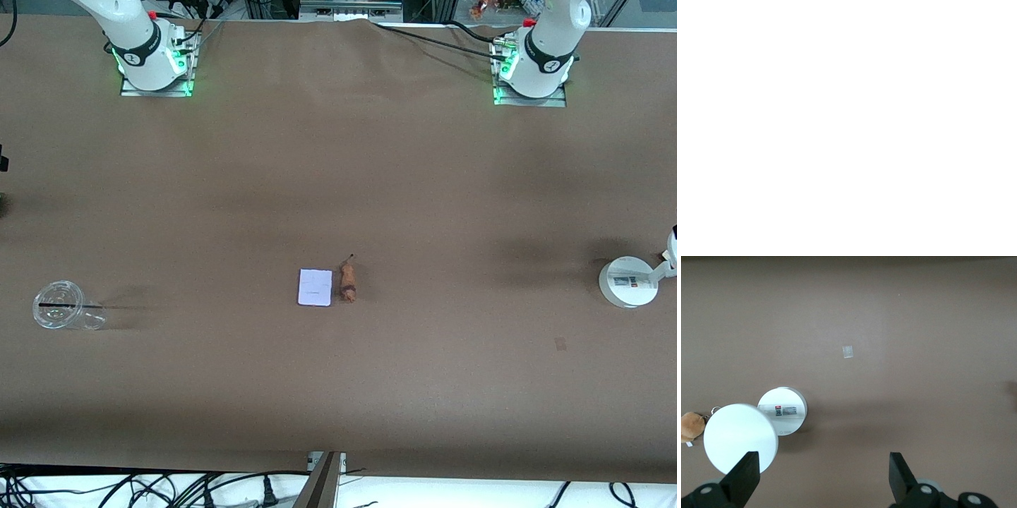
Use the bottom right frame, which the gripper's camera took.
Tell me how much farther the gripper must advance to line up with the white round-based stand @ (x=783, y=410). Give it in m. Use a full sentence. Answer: Counting only the direction the gripper points, the white round-based stand @ (x=783, y=410) is ahead of the jaw tips by 0.376 m.
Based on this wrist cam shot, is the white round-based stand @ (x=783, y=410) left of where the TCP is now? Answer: yep
